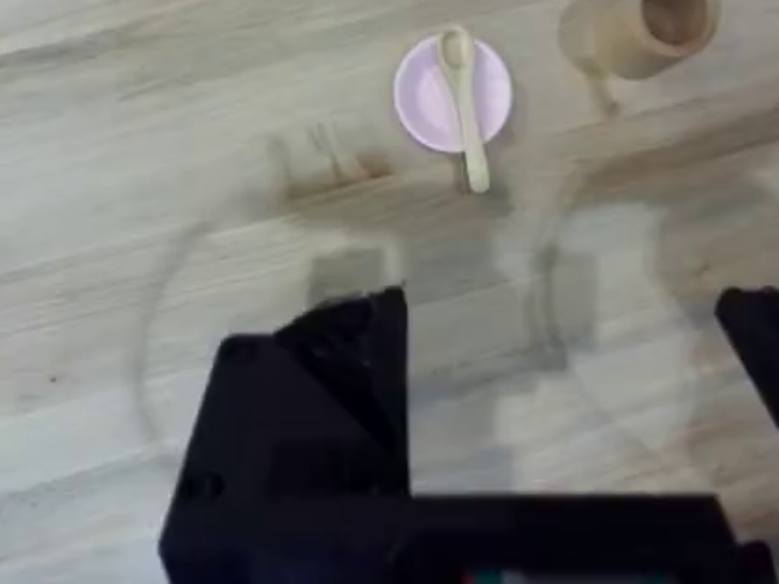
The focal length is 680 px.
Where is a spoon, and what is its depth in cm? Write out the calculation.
Position in the image: (454, 43)
Endpoints: (453, 27), (473, 191)
Span in the image = sqrt((473 - 453)^2 + (191 - 27)^2) = 165 px
Actual span ≈ 11.0 cm
Depth = focal length * actual span / span in the image = 680 * 11.0 / 165 = 45.3 cm
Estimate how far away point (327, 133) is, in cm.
45.8
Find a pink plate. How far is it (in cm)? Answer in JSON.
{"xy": [424, 107], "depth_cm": 45.9}
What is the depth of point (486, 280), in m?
0.469
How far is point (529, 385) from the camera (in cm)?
47.3
